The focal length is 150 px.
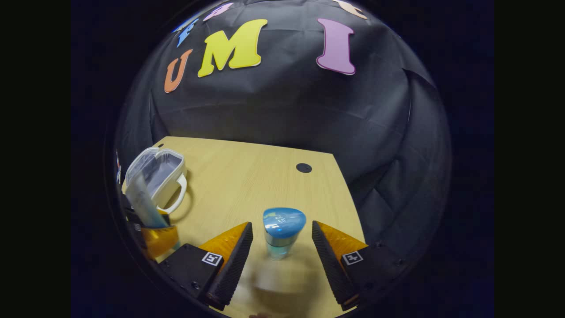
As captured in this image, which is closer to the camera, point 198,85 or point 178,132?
point 198,85

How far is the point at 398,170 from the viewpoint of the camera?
23.05 inches

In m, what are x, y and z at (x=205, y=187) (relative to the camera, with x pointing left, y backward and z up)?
(0.219, -0.378, -0.051)

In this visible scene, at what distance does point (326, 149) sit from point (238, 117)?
0.436m

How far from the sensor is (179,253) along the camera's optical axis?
62mm

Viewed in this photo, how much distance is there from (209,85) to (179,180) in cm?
51.2

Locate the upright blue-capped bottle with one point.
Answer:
(282, 232)

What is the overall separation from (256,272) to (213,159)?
455 millimetres

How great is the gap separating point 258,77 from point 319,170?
0.490 meters

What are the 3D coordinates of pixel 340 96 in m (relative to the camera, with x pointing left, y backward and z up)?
(-0.242, -0.484, 0.352)

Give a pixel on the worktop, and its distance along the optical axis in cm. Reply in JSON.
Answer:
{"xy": [247, 176], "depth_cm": 43.3}

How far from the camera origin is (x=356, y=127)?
557 millimetres

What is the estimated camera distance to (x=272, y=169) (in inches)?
18.57

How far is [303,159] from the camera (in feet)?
1.767

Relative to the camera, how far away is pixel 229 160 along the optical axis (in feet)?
1.646

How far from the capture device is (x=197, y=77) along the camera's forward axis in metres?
0.460

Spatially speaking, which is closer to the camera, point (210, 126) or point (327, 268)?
point (327, 268)

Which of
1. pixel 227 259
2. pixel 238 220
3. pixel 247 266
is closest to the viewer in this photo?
pixel 227 259

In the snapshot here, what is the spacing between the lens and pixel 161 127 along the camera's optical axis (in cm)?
65.2
